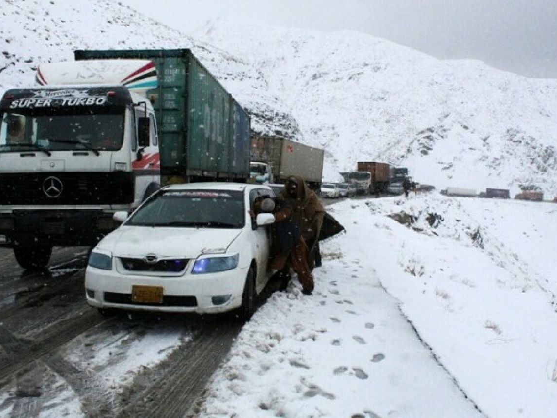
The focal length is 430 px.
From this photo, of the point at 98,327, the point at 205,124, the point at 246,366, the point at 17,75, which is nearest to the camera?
the point at 246,366

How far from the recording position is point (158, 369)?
3.88 m

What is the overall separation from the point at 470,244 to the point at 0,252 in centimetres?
1910

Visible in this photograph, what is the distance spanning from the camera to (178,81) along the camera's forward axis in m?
9.11

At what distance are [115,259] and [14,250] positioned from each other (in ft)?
12.3

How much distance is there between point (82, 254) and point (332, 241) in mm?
6153

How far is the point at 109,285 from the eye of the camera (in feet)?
14.9

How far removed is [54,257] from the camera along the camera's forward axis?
29.7 ft

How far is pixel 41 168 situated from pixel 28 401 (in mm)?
4172

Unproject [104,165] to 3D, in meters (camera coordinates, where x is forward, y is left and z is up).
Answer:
(6.56, 2.64, 0.66)

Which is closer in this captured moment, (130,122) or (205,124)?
(130,122)

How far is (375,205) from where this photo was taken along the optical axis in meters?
24.4

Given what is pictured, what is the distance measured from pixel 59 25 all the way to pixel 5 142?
41.3 metres

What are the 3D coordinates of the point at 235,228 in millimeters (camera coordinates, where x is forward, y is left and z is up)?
(5326, 528, -236)

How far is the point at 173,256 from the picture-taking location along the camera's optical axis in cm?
449

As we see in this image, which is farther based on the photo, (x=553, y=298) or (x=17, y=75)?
(x=17, y=75)

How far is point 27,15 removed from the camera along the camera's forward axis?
38.1m

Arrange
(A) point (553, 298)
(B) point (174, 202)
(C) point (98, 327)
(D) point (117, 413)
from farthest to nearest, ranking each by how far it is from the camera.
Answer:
(A) point (553, 298) > (B) point (174, 202) > (C) point (98, 327) > (D) point (117, 413)

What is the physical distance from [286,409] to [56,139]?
18.4ft

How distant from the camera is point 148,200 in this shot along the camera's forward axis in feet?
19.7

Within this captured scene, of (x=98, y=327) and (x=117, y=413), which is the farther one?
(x=98, y=327)

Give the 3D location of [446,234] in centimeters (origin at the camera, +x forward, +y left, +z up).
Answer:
(2382, -930, -144)

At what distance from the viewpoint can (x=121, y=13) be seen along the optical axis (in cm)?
5611
